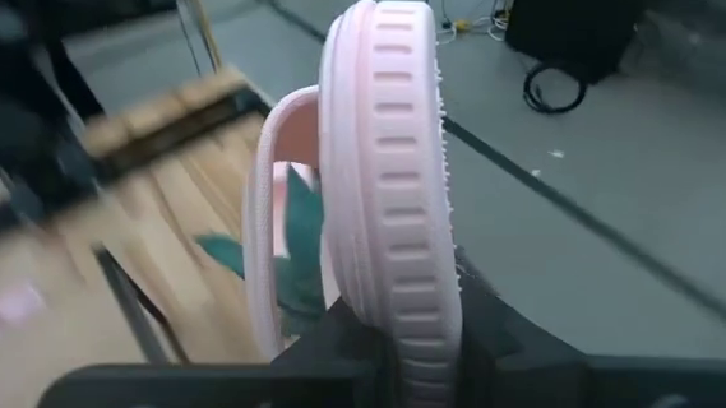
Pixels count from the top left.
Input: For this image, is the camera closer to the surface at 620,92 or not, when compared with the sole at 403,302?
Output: No
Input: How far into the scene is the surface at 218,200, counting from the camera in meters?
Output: 0.7
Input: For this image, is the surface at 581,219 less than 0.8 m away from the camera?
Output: No
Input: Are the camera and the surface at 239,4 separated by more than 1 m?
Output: Yes
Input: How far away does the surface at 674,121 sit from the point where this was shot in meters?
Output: 2.1
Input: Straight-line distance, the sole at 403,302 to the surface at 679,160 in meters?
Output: 2.4
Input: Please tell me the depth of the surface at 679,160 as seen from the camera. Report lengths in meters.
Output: 2.0
